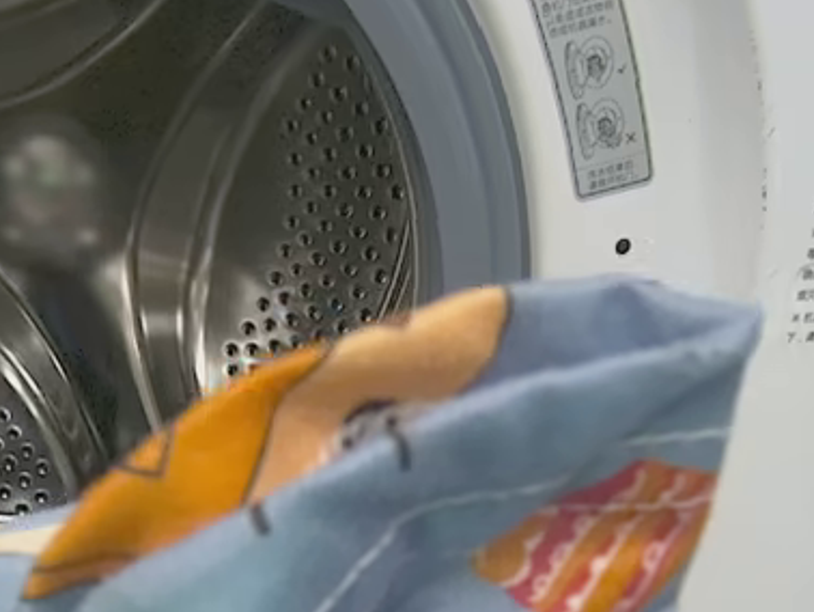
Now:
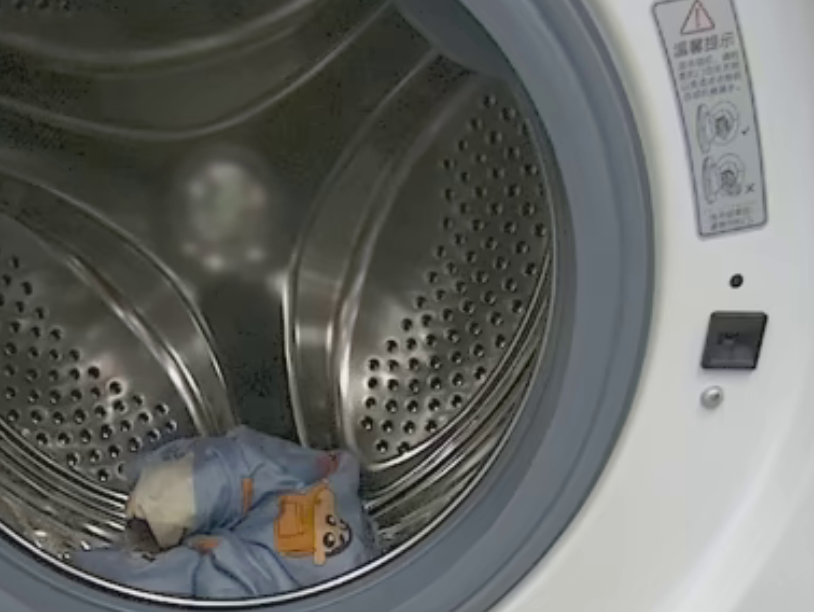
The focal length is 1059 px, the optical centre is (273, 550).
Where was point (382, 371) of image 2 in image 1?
[241, 356]
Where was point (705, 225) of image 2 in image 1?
[583, 183]
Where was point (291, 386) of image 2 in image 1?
[141, 381]
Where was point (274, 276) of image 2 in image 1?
[110, 260]
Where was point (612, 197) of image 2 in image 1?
[474, 156]
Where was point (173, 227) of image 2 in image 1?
out of view
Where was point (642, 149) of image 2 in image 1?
[505, 98]
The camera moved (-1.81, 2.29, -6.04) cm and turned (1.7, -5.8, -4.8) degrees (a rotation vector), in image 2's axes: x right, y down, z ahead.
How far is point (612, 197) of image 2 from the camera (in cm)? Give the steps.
In image 1: (474, 156)
Lens distortion: small
Without the rotation = (474, 156) rotated by (-1.7, 5.8, 4.8) degrees = (617, 204)
Disparity in y = 204 − 197 = 7 px, too small to triangulate
Estimated depth ≈ 37.5 cm
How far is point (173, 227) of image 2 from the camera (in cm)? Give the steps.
In image 1: out of view, so can't triangulate
Estimated depth ≈ 72.1 cm
